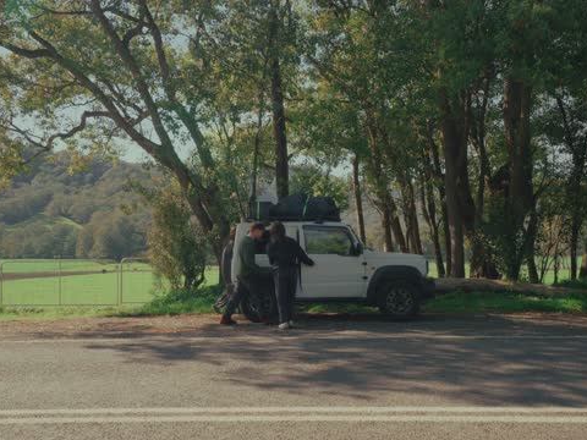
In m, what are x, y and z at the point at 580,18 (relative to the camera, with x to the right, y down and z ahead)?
(5.79, -4.06, 13.01)

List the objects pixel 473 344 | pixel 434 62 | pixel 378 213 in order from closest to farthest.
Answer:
pixel 473 344, pixel 434 62, pixel 378 213

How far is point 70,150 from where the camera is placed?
78.2ft

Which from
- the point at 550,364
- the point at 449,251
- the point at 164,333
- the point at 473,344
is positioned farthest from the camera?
the point at 449,251

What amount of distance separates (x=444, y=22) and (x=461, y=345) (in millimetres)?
7253

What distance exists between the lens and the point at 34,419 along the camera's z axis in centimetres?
557

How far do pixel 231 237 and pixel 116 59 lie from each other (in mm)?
7952

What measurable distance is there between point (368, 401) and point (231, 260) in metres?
6.95

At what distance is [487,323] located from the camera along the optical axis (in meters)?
11.7

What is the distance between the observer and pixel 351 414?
5.52 metres

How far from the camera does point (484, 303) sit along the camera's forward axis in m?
14.4

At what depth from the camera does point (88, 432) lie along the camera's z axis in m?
5.20

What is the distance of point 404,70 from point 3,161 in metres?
13.8

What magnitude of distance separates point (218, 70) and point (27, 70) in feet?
23.6

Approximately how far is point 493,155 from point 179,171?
661 inches

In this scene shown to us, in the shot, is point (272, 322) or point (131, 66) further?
point (131, 66)

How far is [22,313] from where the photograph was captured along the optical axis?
15216mm

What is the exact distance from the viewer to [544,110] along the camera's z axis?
79.2 feet

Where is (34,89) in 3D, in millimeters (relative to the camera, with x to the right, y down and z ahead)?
(-8038, -4050, 20438)

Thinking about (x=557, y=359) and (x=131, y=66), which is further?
(x=131, y=66)

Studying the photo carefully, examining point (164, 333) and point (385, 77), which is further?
point (385, 77)

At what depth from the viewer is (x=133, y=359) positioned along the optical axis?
817cm

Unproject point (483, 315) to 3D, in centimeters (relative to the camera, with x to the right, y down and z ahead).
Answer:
(377, 190, 1281)
